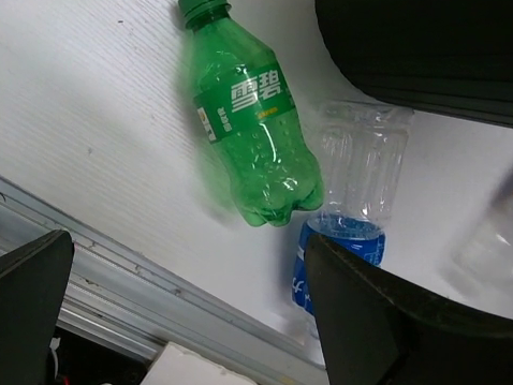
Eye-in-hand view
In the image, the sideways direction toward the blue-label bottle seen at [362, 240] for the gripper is right.
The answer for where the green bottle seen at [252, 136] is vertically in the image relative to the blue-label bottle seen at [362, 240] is up.
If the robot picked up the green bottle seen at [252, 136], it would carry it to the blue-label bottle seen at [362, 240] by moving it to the right in the frame.
